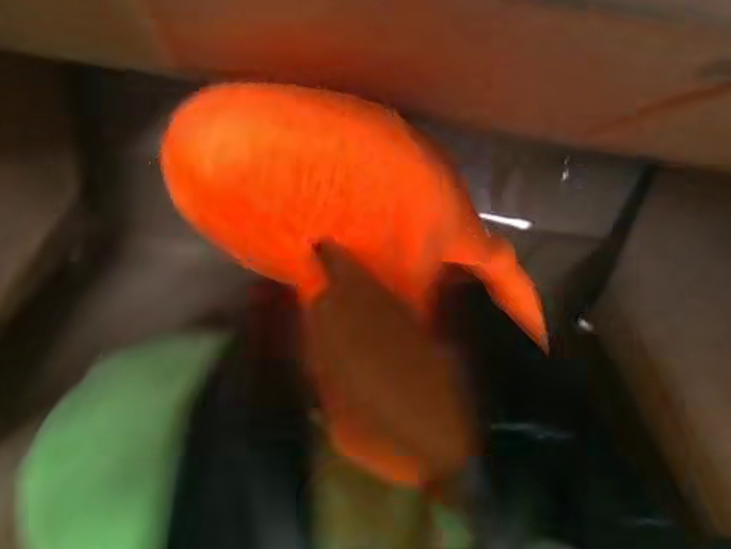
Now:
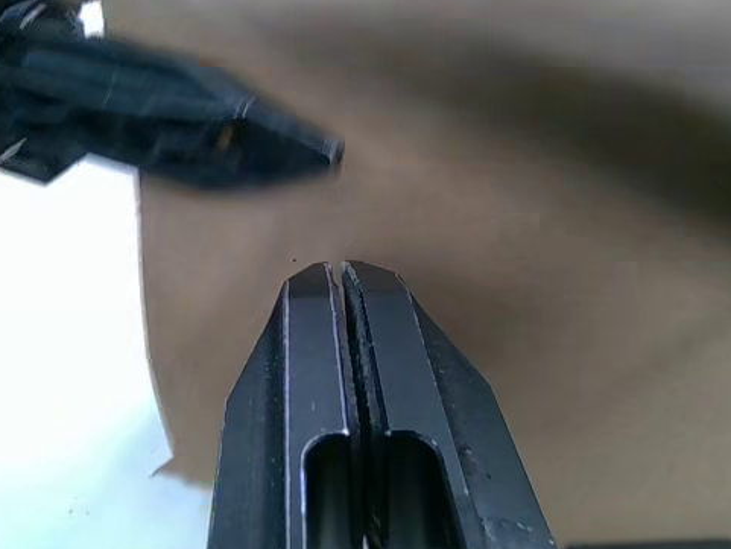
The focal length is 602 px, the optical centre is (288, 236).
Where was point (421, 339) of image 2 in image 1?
moved
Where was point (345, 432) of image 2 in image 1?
moved
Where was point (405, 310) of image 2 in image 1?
moved
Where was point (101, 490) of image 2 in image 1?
out of view
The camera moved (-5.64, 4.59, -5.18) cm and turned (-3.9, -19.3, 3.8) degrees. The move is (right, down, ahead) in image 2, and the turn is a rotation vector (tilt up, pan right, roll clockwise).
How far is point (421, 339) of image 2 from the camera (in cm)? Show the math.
Same point in image 1: it moved, so can't triangulate
Estimated depth ≈ 7.3 cm
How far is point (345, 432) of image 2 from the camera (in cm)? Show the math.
Same point in image 1: it moved, so can't triangulate
Estimated depth ≈ 6.3 cm
